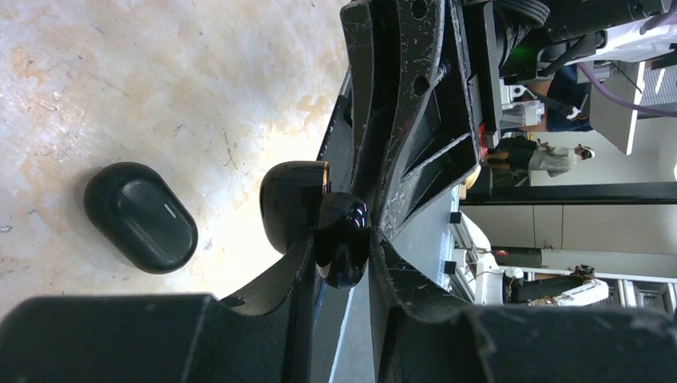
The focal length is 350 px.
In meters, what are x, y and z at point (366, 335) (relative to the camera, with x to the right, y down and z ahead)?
(0.027, 0.178, 0.426)

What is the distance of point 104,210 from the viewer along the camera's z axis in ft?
0.532

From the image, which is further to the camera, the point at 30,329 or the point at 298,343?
the point at 298,343

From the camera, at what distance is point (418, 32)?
156mm

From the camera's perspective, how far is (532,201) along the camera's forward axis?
4023 millimetres

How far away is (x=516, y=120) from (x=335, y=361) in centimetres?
84.9

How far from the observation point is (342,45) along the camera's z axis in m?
0.407

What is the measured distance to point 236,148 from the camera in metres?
0.259

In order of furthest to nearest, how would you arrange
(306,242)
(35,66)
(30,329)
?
(35,66) → (306,242) → (30,329)

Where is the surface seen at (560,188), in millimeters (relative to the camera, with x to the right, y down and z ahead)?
(2544, -34, 4017)

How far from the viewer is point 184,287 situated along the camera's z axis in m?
0.218

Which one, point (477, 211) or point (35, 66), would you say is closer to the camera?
point (35, 66)

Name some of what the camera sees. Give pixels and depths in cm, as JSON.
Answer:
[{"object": "charging case", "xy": [342, 247], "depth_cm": 12.9}, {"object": "table", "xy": [199, 104], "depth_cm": 23.1}]

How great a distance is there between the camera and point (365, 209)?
135 mm

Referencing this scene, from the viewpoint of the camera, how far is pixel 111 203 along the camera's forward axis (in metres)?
0.163

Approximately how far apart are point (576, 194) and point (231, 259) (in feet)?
15.032

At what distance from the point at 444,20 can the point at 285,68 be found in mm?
187

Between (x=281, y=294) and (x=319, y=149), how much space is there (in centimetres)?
28.6
